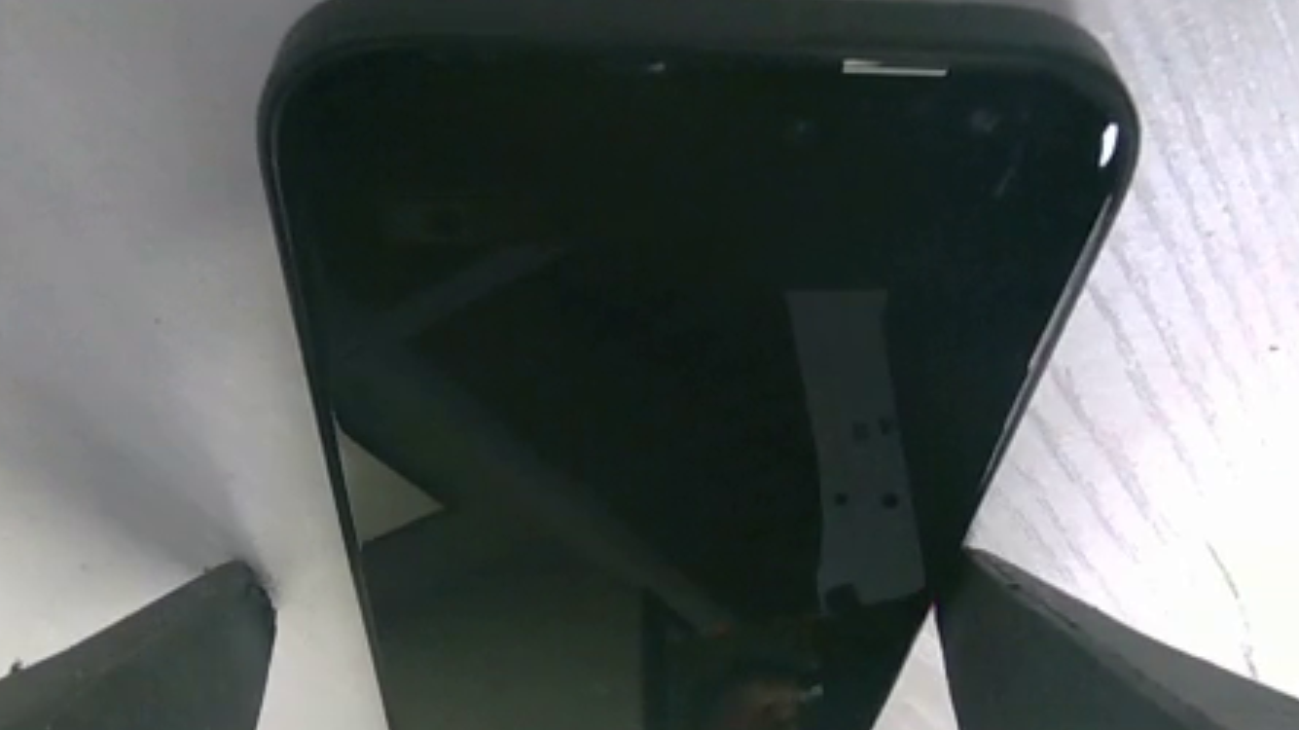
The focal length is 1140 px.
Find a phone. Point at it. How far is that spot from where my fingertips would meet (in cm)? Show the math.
Where the fingertips would meet: pixel (600, 573), depth ≈ 14.9 cm
Phone: pixel (681, 290), depth ≈ 10.4 cm
Forward = object depth - fingertip depth = 10.4 - 14.9 = -4.5 cm
Right of the fingertips ≈ 0.8 cm
Down from the fingertips ≈ -3.1 cm
Distance = √(forward² + right² + down²) = √((-4.5)² + 0.8² + (-3.1)²) = 5.5 cm
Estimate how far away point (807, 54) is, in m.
0.088
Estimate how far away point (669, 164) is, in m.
0.094
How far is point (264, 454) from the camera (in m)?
0.130
